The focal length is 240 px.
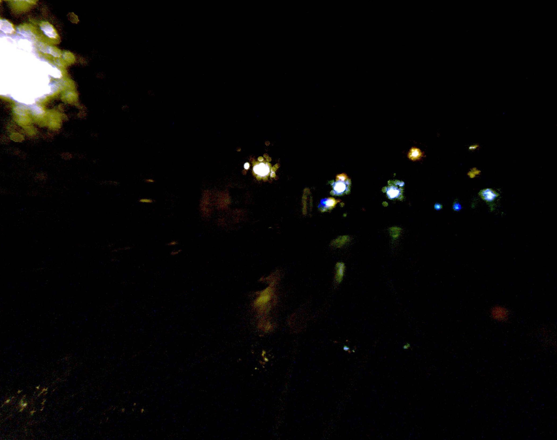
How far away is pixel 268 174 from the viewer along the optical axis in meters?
17.6

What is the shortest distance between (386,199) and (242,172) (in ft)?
135

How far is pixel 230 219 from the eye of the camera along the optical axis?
14384mm

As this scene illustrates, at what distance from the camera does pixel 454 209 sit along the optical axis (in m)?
35.0

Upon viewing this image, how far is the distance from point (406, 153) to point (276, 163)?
116 feet

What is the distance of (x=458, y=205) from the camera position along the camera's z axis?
1343 inches

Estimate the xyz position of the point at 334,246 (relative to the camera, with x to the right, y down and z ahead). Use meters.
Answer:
(2.47, 1.19, 10.63)

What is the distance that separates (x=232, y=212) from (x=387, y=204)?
1648 inches

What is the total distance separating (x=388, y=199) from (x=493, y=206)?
17972mm

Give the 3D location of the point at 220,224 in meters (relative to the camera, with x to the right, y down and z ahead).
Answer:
(-3.23, 0.26, 13.73)

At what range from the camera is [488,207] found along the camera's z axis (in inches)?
1232

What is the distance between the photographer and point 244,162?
50.4 ft

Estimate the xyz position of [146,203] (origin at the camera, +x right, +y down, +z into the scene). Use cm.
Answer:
(-523, -67, 1013)

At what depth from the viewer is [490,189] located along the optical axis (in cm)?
3094

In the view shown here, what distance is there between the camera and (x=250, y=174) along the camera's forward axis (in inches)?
624

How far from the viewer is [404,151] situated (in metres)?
43.4
